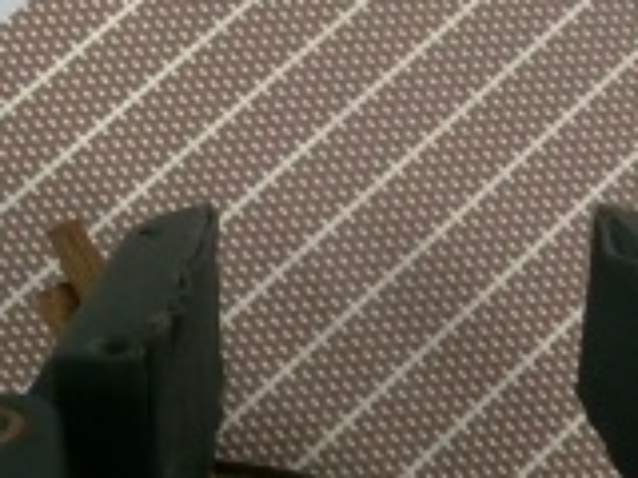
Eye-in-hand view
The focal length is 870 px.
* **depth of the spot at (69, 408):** 0.072 m
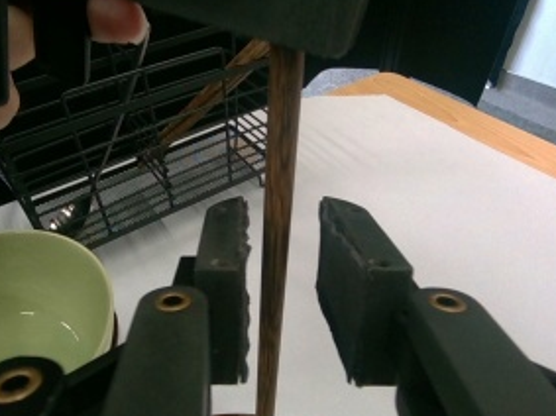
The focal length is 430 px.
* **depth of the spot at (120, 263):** 0.336 m
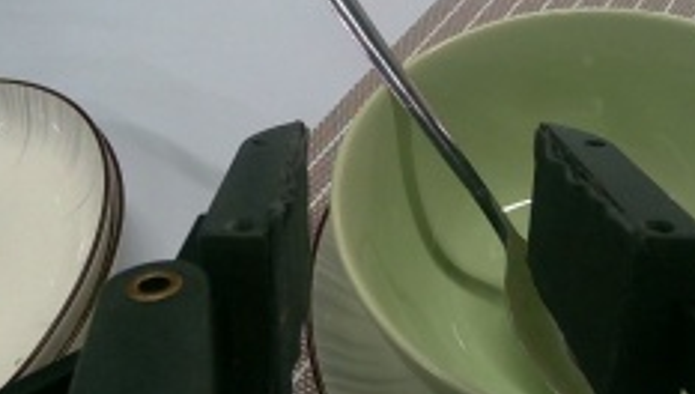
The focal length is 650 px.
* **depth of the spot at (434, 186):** 0.194 m
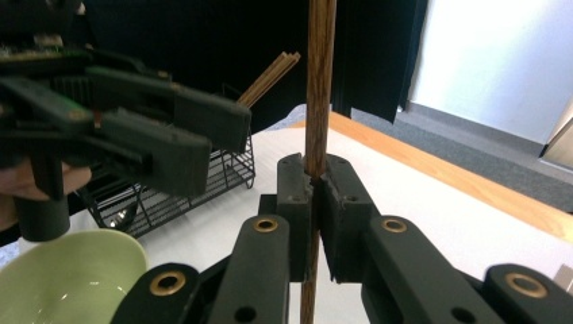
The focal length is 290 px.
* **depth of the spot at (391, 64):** 1.353 m
